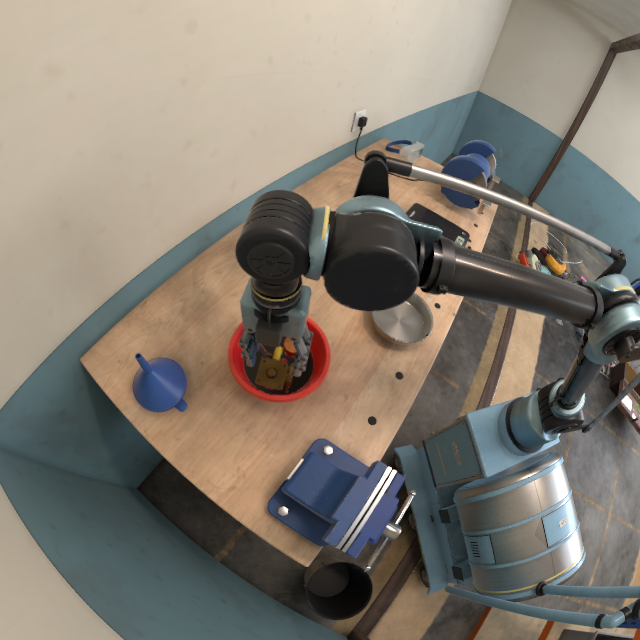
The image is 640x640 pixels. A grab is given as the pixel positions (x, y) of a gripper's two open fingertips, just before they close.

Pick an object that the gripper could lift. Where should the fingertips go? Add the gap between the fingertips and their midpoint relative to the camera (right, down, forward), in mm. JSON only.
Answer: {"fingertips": [[135, 373], [152, 355]], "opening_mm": 46, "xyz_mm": [-301, 76, 483]}

